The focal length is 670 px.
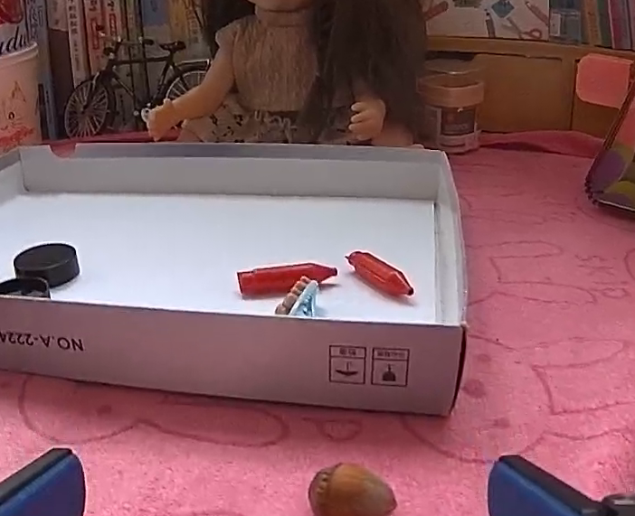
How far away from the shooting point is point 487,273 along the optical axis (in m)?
0.33

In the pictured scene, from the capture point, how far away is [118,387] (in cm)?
24.1

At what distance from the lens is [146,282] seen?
1.061 ft

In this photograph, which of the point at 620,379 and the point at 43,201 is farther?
the point at 43,201

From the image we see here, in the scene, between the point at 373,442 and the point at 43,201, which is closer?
the point at 373,442

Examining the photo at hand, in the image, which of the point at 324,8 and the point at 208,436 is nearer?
the point at 208,436

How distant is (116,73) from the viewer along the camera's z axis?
613mm

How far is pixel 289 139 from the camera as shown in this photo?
524 mm

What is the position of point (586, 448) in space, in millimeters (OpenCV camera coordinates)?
(91, 63, 207)

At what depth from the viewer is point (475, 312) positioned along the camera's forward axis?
0.972 feet

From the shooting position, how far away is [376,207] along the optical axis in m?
0.41

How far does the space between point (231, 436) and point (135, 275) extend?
13.8 cm

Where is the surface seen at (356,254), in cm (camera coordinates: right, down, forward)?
(1.9, -0.2, 32.8)

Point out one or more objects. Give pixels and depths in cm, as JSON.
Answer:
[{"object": "rough tan cap", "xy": [353, 498], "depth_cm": 17.4}, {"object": "shallow grey cardboard box lid", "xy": [138, 344], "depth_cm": 23.0}]

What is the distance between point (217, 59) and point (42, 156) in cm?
16.6

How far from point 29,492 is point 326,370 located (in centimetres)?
13.2

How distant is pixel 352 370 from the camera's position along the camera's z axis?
22.2 cm

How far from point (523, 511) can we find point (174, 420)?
143 millimetres
